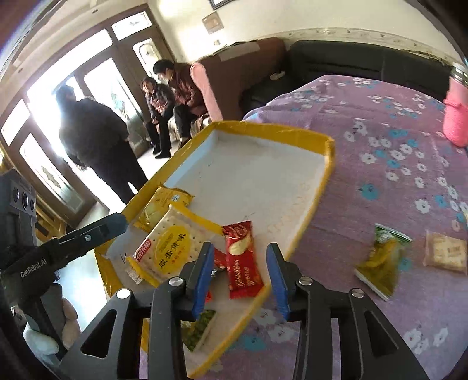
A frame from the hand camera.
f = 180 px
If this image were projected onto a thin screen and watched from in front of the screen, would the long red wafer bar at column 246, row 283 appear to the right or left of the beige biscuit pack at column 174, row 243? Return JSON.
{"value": "right"}
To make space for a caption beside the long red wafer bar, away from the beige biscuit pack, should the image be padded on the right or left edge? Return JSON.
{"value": "right"}
